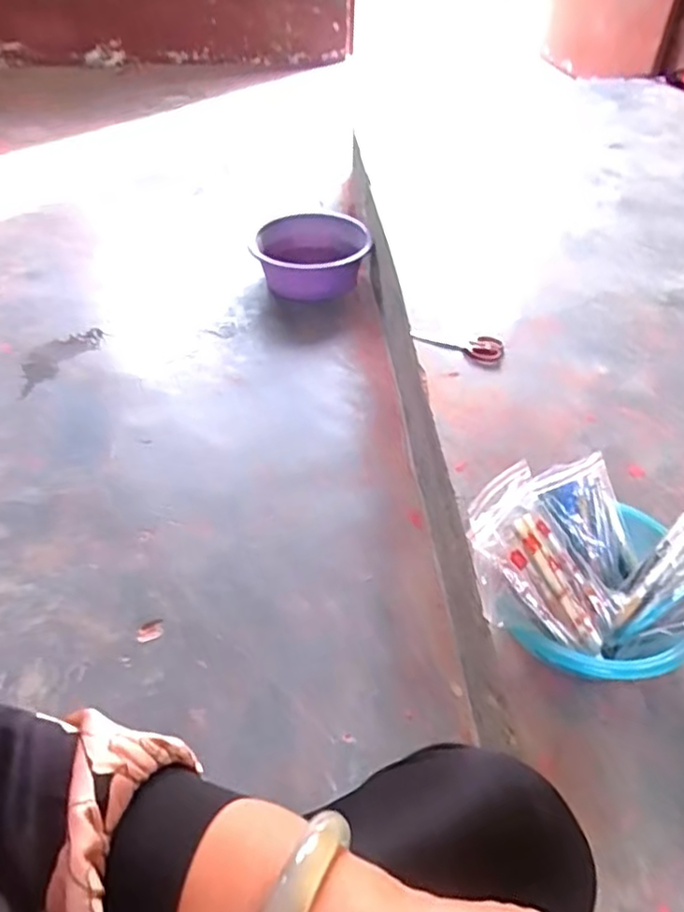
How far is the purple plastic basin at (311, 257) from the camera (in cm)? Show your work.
Opposite edges: (249, 248), (371, 248)
Actual span ≈ 28.2 cm
Span in the image = 371 − 249 = 122 px
Focal length ≈ 660 px
Depth = focal length × actual span / span in the image = 660 × 28.2 / 122 = 152.6 cm
